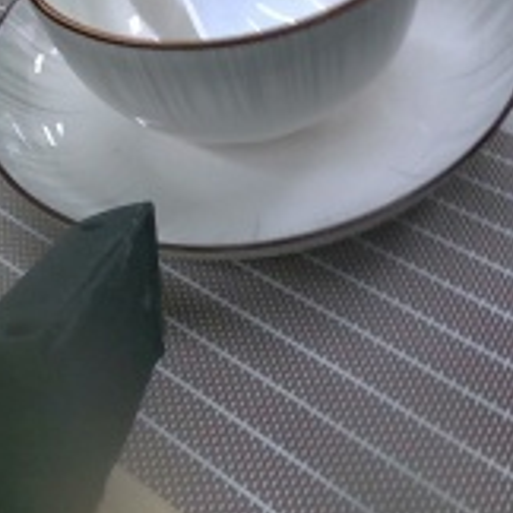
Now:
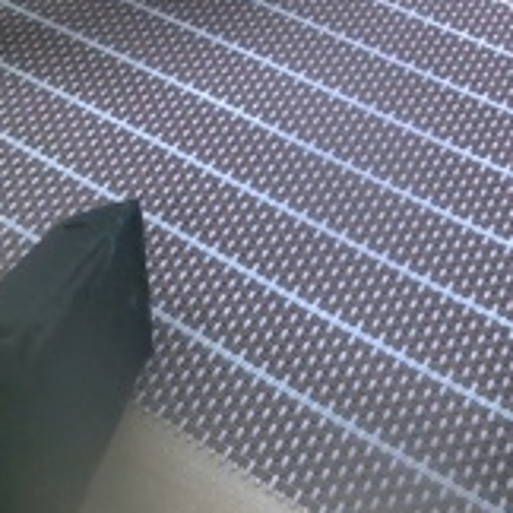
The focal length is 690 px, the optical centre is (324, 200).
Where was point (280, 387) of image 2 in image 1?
out of view
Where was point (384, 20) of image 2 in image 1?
[464, 307]
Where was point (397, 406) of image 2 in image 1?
out of view
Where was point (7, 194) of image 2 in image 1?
[207, 439]
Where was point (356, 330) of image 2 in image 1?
out of view
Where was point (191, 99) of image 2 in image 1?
[328, 369]
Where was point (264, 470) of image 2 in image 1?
out of view
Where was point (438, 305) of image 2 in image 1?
out of view
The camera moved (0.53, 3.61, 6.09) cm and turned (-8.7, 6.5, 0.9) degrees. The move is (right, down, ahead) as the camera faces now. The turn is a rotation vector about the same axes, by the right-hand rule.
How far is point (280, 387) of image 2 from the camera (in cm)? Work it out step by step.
Match in image 1: out of view, so can't triangulate
Depth ≈ 10.2 cm
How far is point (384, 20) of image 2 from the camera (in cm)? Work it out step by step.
Match in image 1: (464, 307)
Lens distortion: small
With the camera's turn undone = (464, 307) rotated by (8.7, -6.5, -0.9) degrees = (384, 199)
Disparity in y = 199 - 20 = 179 px
Pixels from centre = 199 - 200 = -1 px
Depth = (focal length · move down - pixels from centre · move ahead) / disparity = (690 · 3.61 - (-1) · 6.09) / 179 = (2490.9 - (-6.09)) / 179 = 2496.99 / 179 = 13.9 cm
